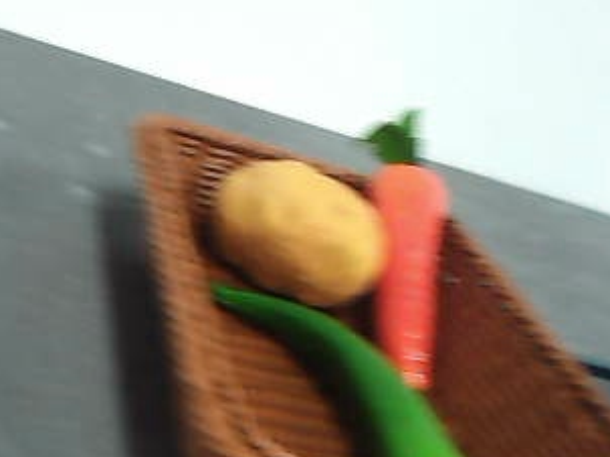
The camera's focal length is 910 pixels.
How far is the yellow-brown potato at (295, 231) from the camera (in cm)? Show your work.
True span ≈ 9.3 cm
Edge pixels: (216, 192), (381, 274)
Span in the image = √((381 − 216)² + (274 − 192)²) = 184 px
Depth = focal length × true span / span in the image = 910 × 9.3 / 184 = 46.0 cm
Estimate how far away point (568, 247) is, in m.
0.77
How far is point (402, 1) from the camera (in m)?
0.78
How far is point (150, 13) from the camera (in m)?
0.74
